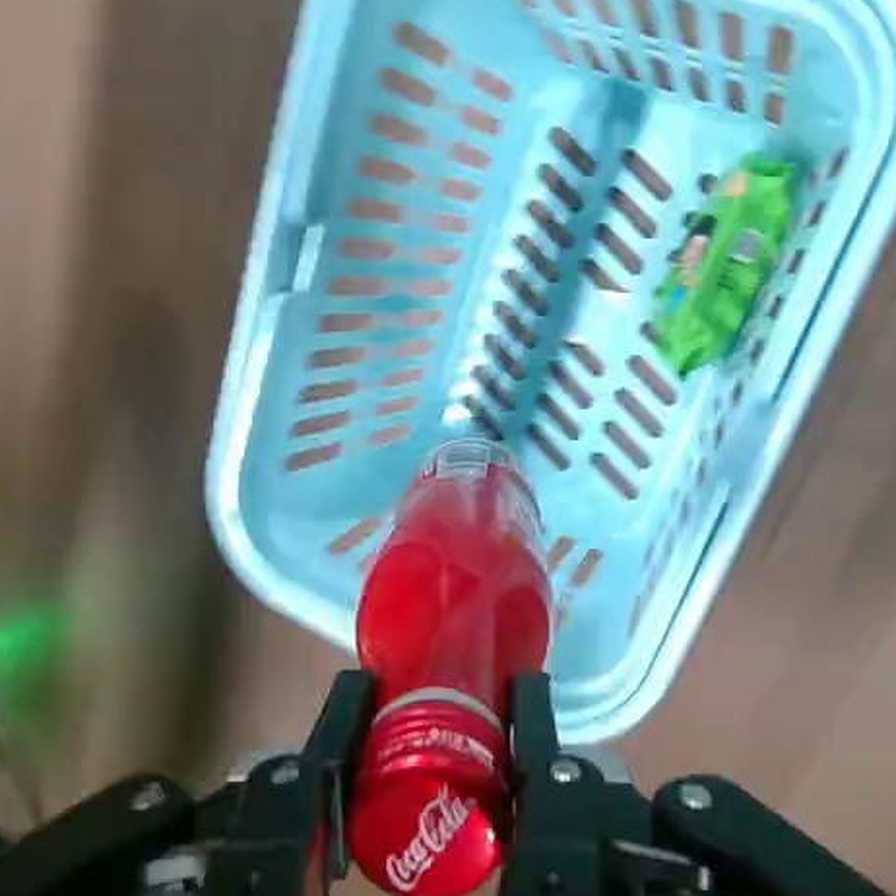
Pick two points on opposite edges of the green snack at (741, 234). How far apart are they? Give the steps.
Real size: about 11.5 cm
Opposite edges: (671, 365), (782, 158)
Apparent size = sqrt((782 - 671)^2 + (365 - 158)^2) = 235 px
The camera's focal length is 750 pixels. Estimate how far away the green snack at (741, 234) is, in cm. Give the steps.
Distance from the camera = focal length * real size / apparent size = 750 * 11.5 / 235 = 36.7 cm
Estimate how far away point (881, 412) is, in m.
0.415
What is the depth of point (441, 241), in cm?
42.9
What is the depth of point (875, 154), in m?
0.241
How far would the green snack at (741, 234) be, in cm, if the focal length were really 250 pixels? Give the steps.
Distance from the camera = focal length * real size / apparent size = 250 * 11.5 / 235 = 12.2 cm
